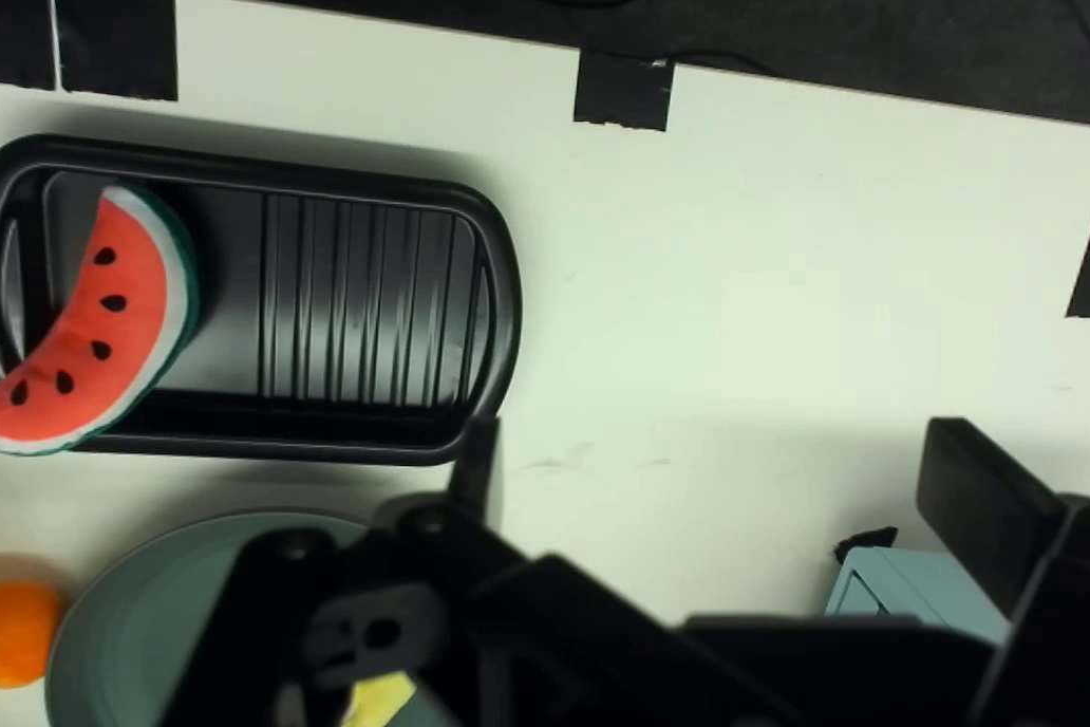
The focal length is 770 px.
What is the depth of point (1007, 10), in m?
1.102
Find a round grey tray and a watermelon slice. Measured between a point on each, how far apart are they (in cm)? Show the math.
Round grey tray: at (182, 590), depth ~ 44.6 cm
Watermelon slice: at (110, 332), depth ~ 34.5 cm
Difference in the image plane ~ 14.7 cm
Depth difference = 44.6 - 34.5 = 10.1 cm
Distance = sqrt(difference in the image plane**2 + depth difference**2) = sqrt(14.7**2 + 10.1**2) = 17.8 cm
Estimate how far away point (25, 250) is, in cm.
36.3
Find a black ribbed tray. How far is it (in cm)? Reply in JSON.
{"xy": [362, 294], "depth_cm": 40.5}
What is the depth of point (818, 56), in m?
1.086
